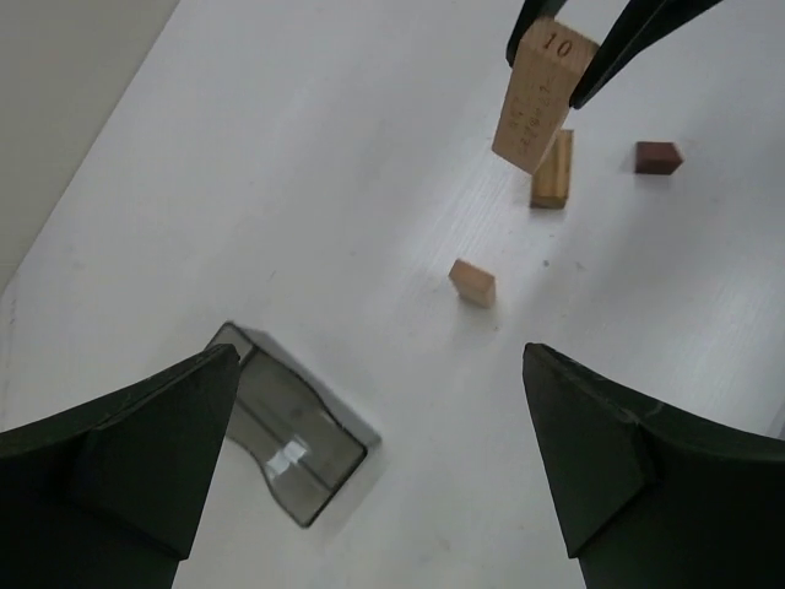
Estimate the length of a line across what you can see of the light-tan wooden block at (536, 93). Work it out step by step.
True size ≈ 2.4 cm
Opposite edges: (511, 82), (568, 108)
Size in the image = √((568 - 511)² + (108 - 82)²) = 63 px
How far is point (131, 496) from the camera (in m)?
0.09
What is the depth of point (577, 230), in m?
0.41
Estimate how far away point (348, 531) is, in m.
0.41
